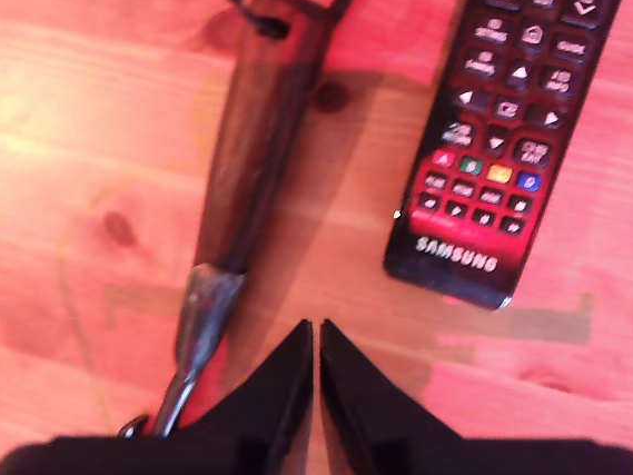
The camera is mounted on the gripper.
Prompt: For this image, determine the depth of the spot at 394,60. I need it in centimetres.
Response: 19.0

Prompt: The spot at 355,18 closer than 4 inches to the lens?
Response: Nope.

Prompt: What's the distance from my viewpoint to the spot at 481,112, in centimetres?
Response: 16.5

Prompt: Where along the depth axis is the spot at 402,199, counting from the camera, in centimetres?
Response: 17.6

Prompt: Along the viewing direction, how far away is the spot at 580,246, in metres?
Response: 0.186

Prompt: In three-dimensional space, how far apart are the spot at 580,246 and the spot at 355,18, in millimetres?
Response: 118

